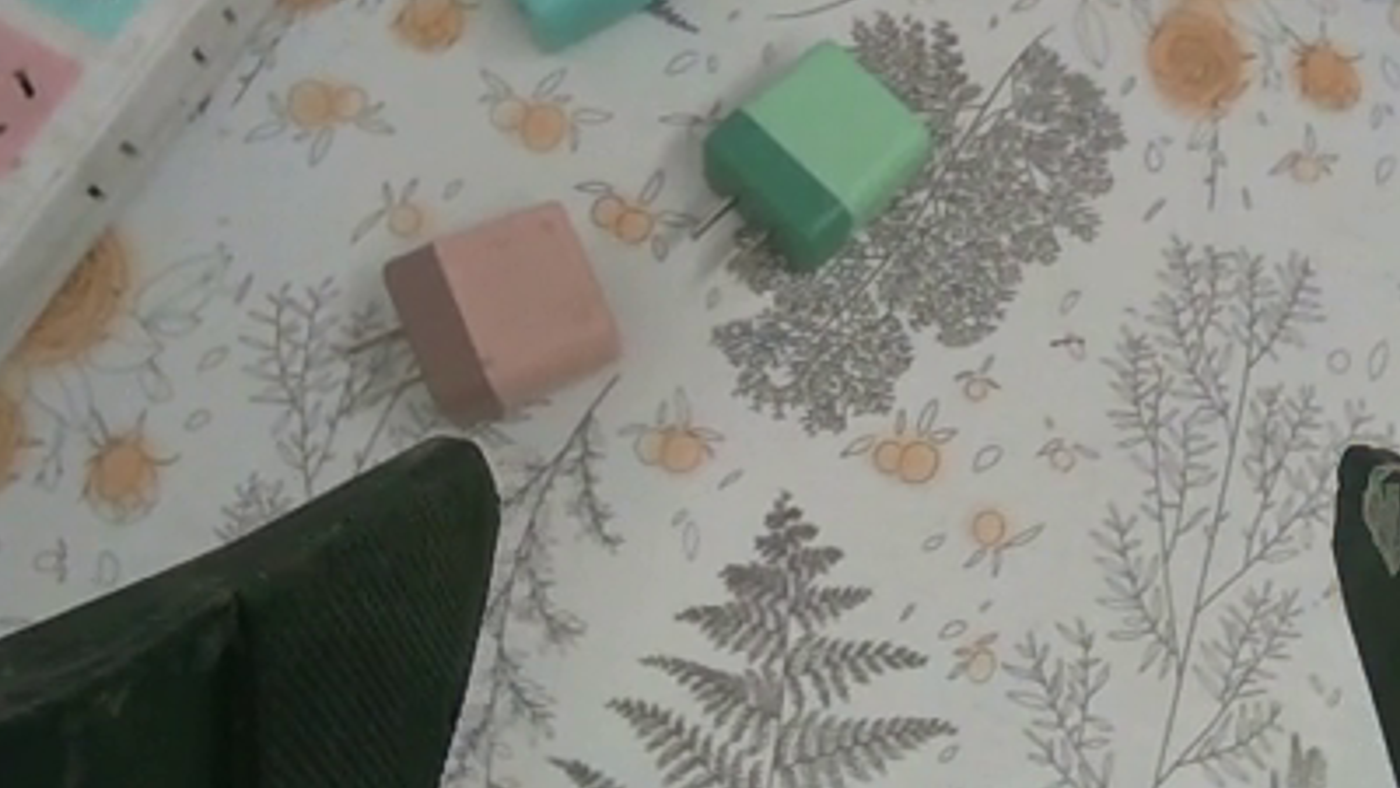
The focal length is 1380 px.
If the photo were rotated 180 degrees, which side of the power strip would the pink cube near (502, 306) be on, left or right?
left
Viewed from the camera, which direction does the power strip move if it trades places with the pink cube near (502, 306): left or right?
right
Scrolling through this picture from its lower end, which of the power strip or the pink cube near (502, 306) do you come across first?
the pink cube
